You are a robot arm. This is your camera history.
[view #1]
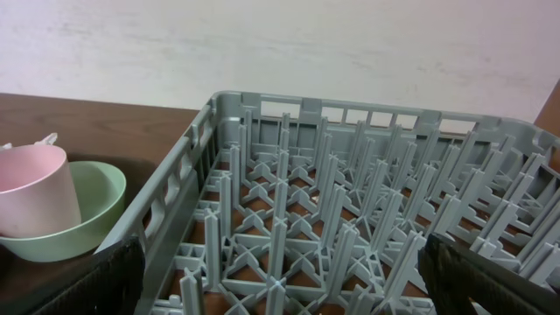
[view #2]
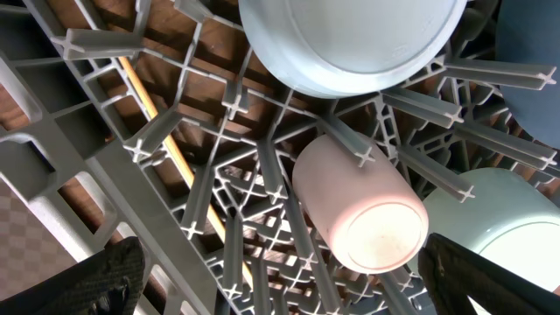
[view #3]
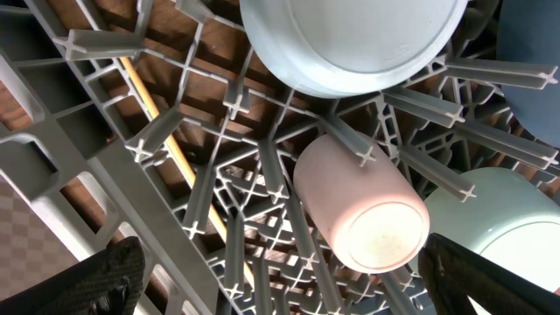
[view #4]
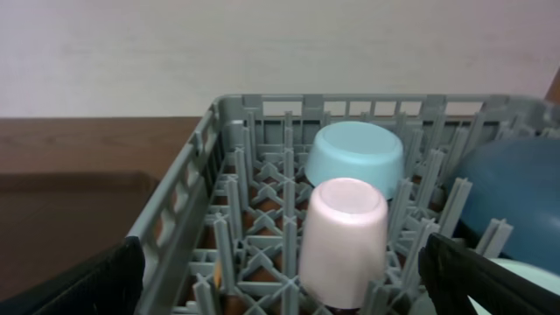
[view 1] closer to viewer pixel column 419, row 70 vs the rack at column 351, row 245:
The rack at column 351, row 245.
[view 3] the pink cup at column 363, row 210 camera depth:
15.0 cm.
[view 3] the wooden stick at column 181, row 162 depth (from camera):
22.3 cm.
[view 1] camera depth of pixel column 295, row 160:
44.3 cm.
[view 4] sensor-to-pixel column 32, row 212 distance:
35.9 cm.
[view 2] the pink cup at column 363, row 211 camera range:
14.9 cm.
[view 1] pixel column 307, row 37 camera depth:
53.8 cm.
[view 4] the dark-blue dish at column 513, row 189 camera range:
24.0 cm.
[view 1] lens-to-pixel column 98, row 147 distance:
46.0 cm.
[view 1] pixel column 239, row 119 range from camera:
45.8 cm.
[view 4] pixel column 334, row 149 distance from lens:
30.2 cm.
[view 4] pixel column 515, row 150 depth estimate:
28.6 cm.
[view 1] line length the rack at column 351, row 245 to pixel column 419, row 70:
46.2 cm.
